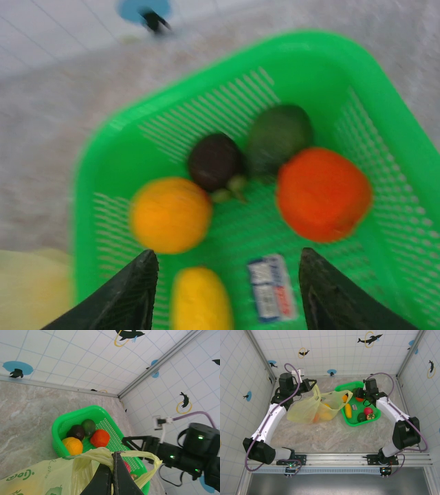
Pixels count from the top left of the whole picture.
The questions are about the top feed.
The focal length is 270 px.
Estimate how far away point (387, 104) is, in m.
0.168
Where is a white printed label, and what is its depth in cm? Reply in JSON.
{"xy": [269, 287], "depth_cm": 24.3}
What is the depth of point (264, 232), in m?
0.262
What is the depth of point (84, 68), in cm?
46.3
